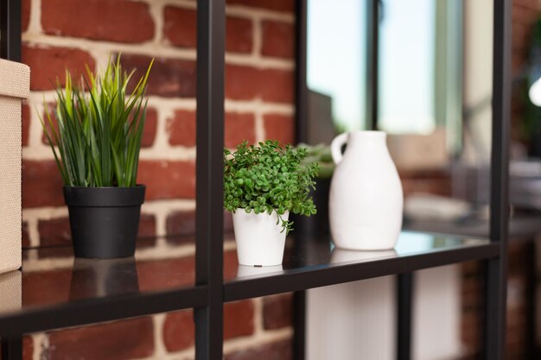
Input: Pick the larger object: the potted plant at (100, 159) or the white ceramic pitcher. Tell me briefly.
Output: The potted plant wins.
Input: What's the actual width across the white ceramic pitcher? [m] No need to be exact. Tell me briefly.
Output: Just about 0.1 m.
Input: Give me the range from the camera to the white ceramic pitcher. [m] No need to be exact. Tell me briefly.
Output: Around 1.5 m.
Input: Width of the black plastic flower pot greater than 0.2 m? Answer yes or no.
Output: no
